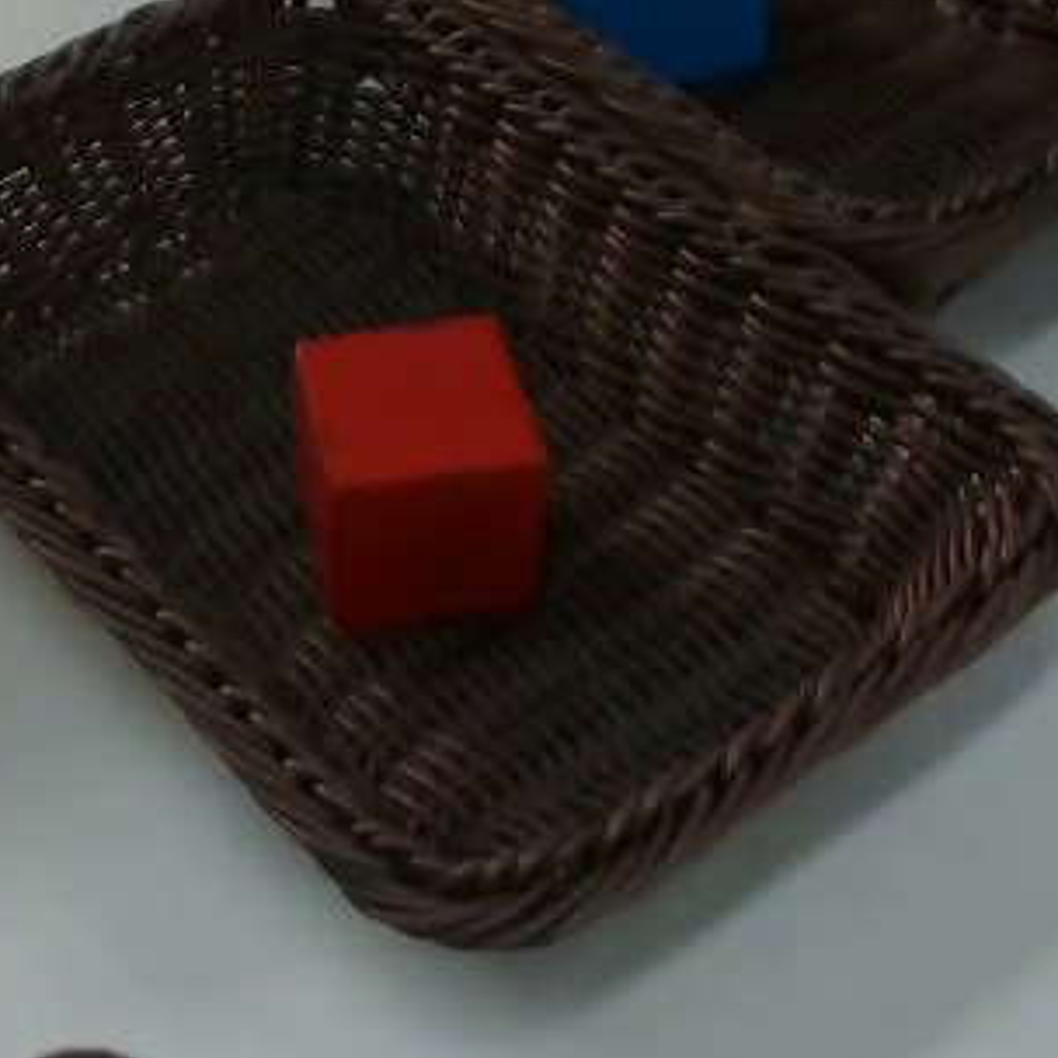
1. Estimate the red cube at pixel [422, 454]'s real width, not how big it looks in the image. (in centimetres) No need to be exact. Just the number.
6
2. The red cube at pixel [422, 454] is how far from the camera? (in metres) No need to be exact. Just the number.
0.47
